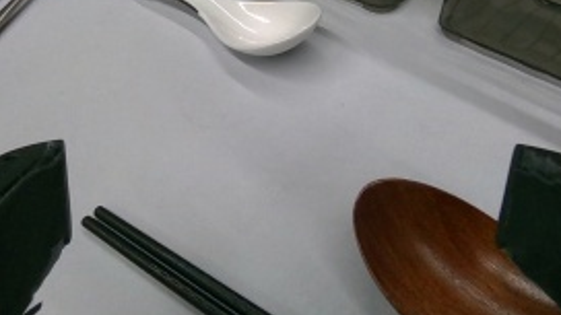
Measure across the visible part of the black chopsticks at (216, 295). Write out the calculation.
True span ≈ 1.0 cm
Edges: (205, 314), (224, 284)
Apparent span = √((224 − 205)² + (314 − 284)²) = 36 px
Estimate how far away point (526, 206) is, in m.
0.08
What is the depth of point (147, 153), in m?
0.18
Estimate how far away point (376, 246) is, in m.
0.13
